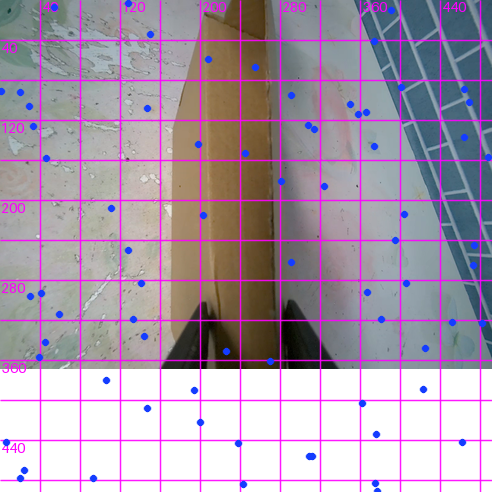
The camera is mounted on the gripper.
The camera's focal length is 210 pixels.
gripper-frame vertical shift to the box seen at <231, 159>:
up 57 mm
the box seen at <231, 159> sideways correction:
left 4 mm
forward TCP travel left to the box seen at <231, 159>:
31 mm
